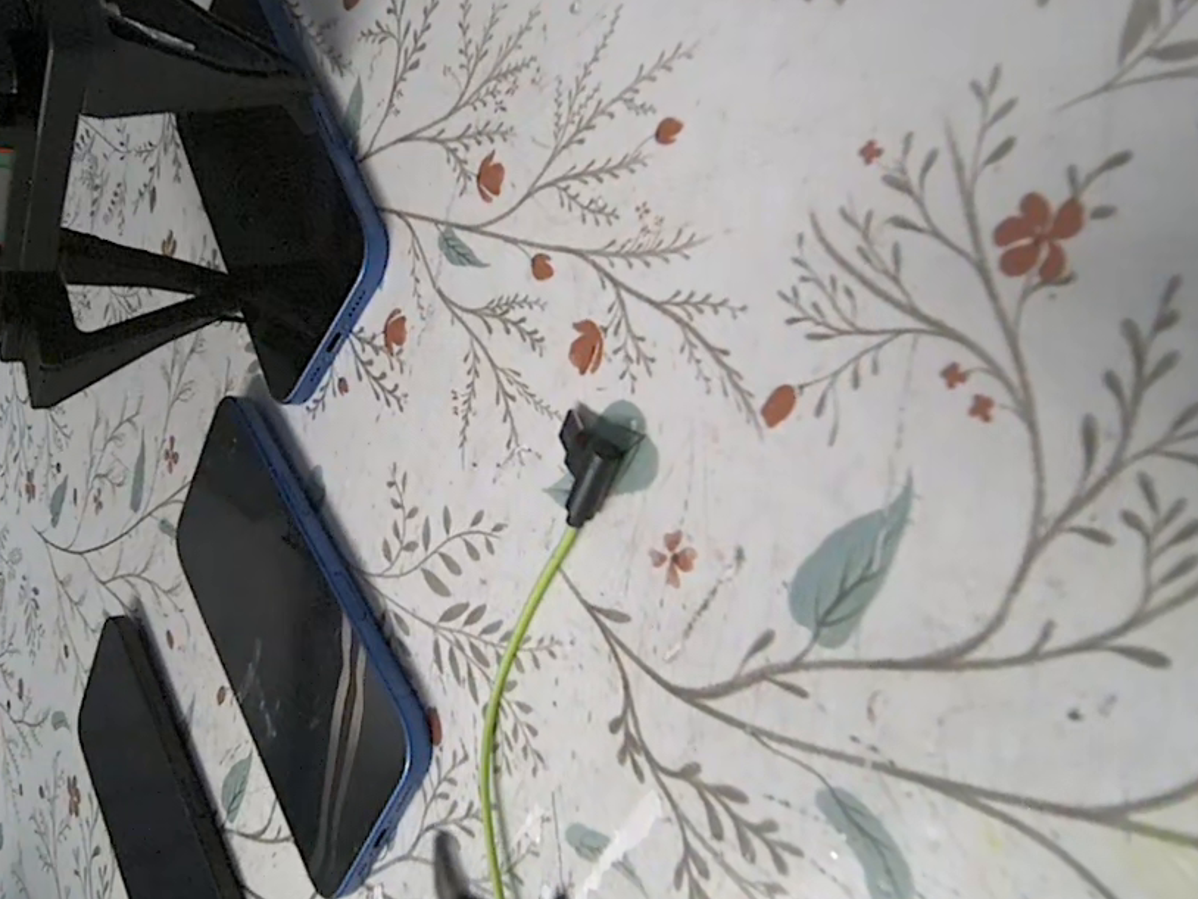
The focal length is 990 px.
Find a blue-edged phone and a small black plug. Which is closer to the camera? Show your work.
Blue-edged phone: at (331, 702), depth ≈ 28.3 cm
Small black plug: at (596, 445), depth ≈ 21.1 cm
Compare the depths: 21.1 < 28.3
Answer: small black plug
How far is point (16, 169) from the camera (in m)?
0.233
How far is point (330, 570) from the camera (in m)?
0.289
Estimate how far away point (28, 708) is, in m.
0.522
